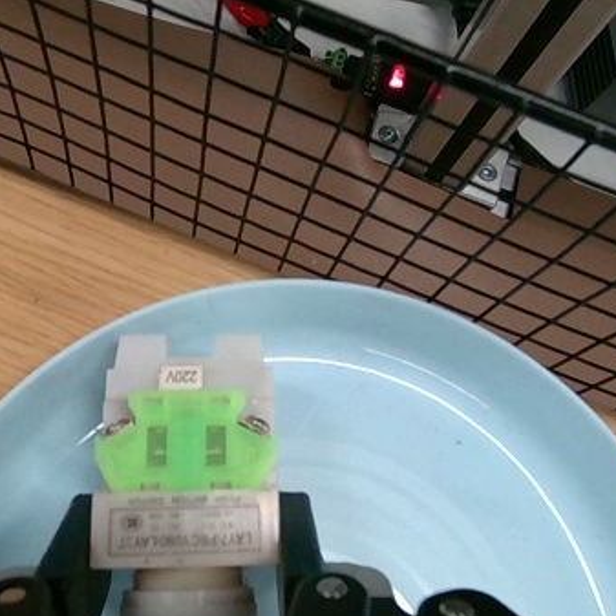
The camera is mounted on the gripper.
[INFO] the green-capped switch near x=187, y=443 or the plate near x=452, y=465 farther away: The plate
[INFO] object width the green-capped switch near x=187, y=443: 2 centimeters
